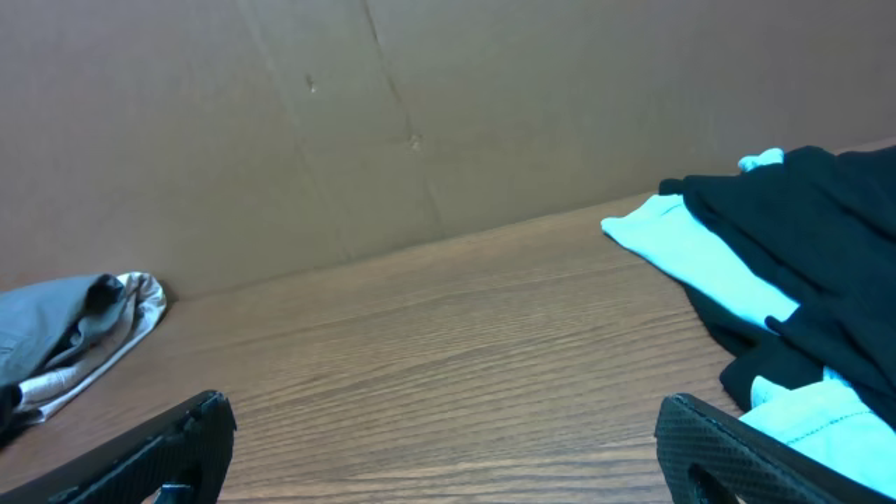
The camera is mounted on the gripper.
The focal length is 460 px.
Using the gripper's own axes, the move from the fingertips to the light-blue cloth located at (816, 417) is 0.194 m to the right, 0.106 m down and 0.107 m forward.
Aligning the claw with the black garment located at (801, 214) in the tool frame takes 0.318 m to the right and 0.067 m down.
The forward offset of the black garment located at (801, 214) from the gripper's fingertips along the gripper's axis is 0.310 m.
